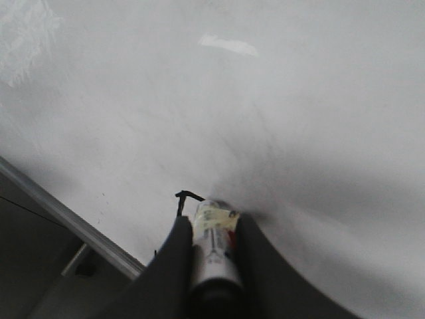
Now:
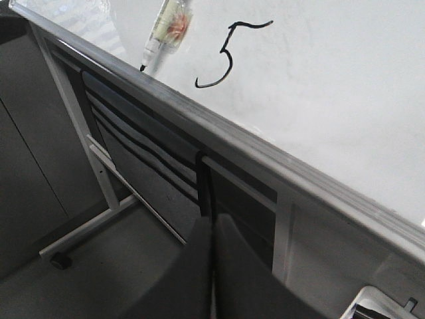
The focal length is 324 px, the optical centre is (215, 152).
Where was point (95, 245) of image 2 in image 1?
hidden
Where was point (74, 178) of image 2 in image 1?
hidden
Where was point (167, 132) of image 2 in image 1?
hidden
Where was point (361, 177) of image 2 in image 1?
out of view
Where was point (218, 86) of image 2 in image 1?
hidden
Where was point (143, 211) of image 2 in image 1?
hidden
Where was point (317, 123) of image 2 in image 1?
out of view
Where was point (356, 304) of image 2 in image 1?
out of view
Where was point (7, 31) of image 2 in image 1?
out of view
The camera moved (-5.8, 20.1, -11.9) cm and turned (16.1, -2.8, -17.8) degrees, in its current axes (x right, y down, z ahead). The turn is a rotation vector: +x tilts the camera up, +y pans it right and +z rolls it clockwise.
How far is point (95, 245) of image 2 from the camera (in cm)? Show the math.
In image 1: hidden, so can't triangulate
Estimated depth: about 133.1 cm
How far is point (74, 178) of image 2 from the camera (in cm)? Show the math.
In image 1: hidden, so can't triangulate
Estimated depth: about 119.8 cm
